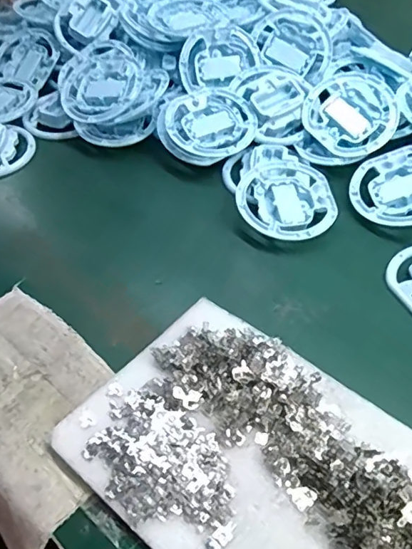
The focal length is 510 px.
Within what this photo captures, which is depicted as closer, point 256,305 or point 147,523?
point 147,523

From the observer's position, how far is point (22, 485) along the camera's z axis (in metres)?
0.37

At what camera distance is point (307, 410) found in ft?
1.31

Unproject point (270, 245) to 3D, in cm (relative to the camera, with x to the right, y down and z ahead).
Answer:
(6.7, -3.0, 53.9)

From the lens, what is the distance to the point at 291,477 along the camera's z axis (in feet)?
1.21

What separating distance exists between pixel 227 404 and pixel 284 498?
79 millimetres

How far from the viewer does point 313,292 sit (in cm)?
49.7

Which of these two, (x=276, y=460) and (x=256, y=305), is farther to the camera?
(x=256, y=305)

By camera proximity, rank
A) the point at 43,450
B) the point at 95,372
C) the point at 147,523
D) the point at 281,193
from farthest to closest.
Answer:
the point at 281,193 → the point at 95,372 → the point at 43,450 → the point at 147,523

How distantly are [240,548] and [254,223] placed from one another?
0.31 meters

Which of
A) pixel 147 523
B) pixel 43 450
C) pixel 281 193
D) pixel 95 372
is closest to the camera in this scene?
pixel 147 523

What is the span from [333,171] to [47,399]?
0.40 meters

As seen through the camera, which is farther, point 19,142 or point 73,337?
point 19,142

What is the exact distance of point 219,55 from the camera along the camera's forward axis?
678 millimetres

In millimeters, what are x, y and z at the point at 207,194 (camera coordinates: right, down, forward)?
(2, -93, 592)

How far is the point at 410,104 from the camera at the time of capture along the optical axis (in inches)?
24.83

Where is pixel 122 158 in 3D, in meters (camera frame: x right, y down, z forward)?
(-0.106, -0.148, 0.651)

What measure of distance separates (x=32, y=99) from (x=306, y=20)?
0.39 meters

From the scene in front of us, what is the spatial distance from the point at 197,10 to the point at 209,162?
0.27m

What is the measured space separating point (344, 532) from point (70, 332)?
0.27 meters

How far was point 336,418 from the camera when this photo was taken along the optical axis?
40.0cm

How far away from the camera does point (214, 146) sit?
60.7cm

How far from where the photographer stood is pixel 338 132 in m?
0.62
